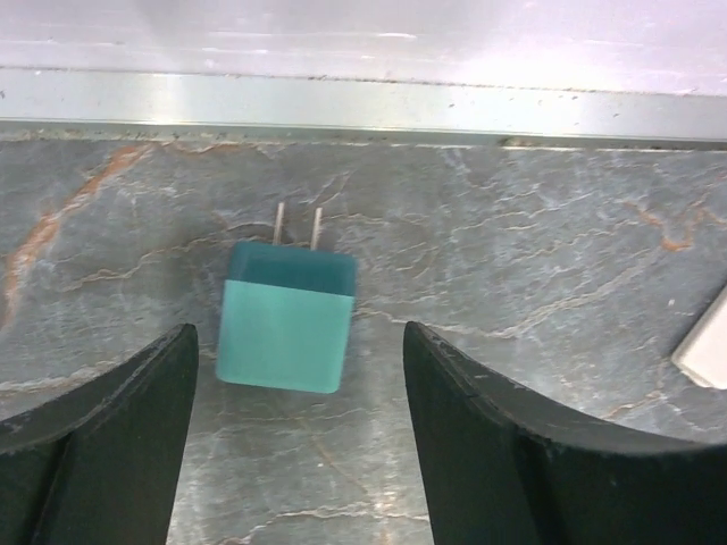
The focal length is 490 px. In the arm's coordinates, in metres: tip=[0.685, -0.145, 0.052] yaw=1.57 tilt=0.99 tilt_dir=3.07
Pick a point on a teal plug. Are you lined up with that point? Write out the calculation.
Teal plug: pixel (289, 286)
Spot straight below the gripper: (297, 335)
Error right in the picture ~ -0.003 m
Error up in the picture ~ 0.015 m
Picture right, in the arm's axes = (cos(yaw), sin(yaw)) = (cos(1.57), sin(1.57)) = (0.001, 1.000)
Picture up, in the arm's axes = (-sin(yaw), cos(yaw)) = (-1.000, 0.001)
Move = error right * picture right + error up * picture up = -0.003 * (0.001, 1.000) + 0.015 * (-1.000, 0.001) = (-0.015, -0.003) m
Target = tip + move = (0.685, -0.145) + (-0.015, -0.003) = (0.670, -0.148) m
Distance to move = sqrt((-0.015)**2 + (-0.003)**2) = 0.015 m
Lined up (within 0.02 m)? 0.015 < 0.02, so yes
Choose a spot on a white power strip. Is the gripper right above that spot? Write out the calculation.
White power strip: pixel (713, 357)
Spot straight below the gripper: (297, 335)
Error right in the picture ~ 0.164 m
Error up in the picture ~ -0.011 m
Picture right, in the arm's axes = (cos(yaw), sin(yaw)) = (cos(1.57), sin(1.57)) = (0.001, 1.000)
Picture up, in the arm's axes = (-sin(yaw), cos(yaw)) = (-1.000, 0.001)
Move = error right * picture right + error up * picture up = 0.164 * (0.001, 1.000) + (-0.011) * (-1.000, 0.001) = (0.011, 0.164) m
Target = tip + move = (0.685, -0.145) + (0.011, 0.164) = (0.696, 0.019) m
Distance to move = sqrt(0.011**2 + 0.164**2) = 0.164 m
Lined up (within 0.02 m)? 0.164 >= 0.02, so no
